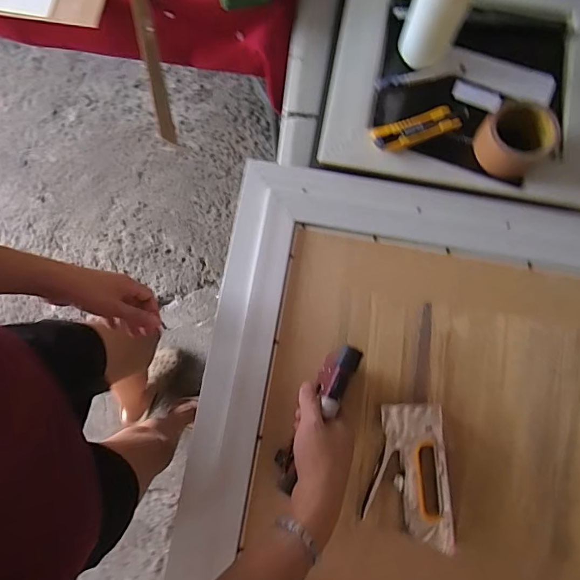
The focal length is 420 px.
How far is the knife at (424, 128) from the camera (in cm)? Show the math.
Edge pixels: (373, 143), (467, 112)
Actual span across the line of sight ≈ 14.4 cm
Span in pixels = √((467 - 373)² + (143 - 112)²) = 99 px
Distance from the camera = focal length × actual span / span in pixels = 420 × 14.4 / 99 = 61.1 cm
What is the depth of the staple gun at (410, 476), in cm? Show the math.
Edge pixels: (435, 403), (435, 548)
Actual span across the line of sight ≈ 18.3 cm
Span in pixels = 548 - 403 = 145 px
Distance from the camera = focal length × actual span / span in pixels = 420 × 18.3 / 145 = 53.0 cm
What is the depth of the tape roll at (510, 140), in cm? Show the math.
Edge pixels: (472, 140), (560, 140)
Actual span across the line of sight ≈ 12.2 cm
Span in pixels = 560 - 472 = 88 px
Distance from the camera = focal length × actual span / span in pixels = 420 × 12.2 / 88 = 58.2 cm
